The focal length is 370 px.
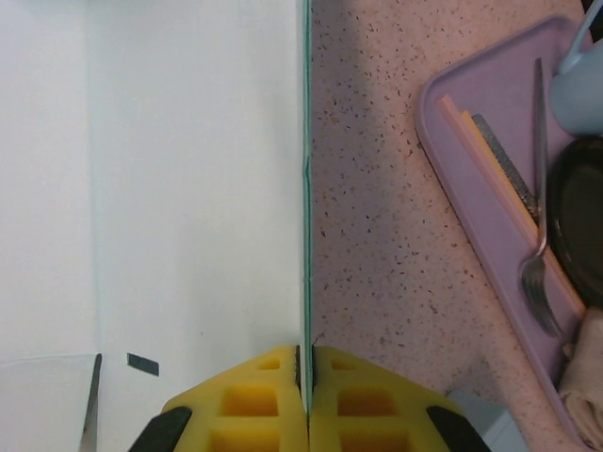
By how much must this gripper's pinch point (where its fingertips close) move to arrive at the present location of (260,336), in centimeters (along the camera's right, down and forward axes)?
(-1.4, -0.3, 1.5)

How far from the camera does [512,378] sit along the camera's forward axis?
0.857 feet

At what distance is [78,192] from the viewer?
15.2 centimetres

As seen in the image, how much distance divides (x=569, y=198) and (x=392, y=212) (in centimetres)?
16.0

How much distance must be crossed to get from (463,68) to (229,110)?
21.7 centimetres

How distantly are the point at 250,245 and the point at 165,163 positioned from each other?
1.91 inches

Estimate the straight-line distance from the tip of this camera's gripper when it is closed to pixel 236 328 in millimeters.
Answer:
31

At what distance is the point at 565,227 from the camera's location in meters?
0.278

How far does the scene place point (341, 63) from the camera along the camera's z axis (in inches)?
9.02

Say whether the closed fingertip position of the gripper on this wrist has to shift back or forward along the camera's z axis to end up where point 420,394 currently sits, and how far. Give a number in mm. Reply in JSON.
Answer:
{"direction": "back", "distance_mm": 27}

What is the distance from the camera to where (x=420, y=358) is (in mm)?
230

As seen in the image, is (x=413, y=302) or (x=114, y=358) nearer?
(x=114, y=358)

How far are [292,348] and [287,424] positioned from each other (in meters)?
0.030

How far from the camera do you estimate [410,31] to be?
25.6cm

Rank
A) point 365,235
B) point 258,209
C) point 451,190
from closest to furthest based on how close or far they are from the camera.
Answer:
point 258,209 < point 365,235 < point 451,190

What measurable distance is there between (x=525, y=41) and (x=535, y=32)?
0.019m

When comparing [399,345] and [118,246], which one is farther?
[399,345]

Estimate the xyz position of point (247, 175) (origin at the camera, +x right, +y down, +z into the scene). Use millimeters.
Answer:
(-17, -17, 116)

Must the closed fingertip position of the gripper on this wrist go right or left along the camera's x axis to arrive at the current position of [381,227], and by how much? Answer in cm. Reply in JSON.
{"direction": "right", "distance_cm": 4.7}

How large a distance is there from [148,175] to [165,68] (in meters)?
0.039

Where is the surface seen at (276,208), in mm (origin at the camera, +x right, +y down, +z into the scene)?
(-8, -6, 110)

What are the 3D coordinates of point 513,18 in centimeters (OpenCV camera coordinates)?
(17.5, -17.7, 30.5)

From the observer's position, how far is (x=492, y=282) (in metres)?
0.253

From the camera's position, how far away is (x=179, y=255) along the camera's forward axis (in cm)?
13.0

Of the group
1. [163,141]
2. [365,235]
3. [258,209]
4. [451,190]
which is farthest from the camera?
[451,190]

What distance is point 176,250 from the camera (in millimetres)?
131

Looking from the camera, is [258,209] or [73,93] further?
[73,93]
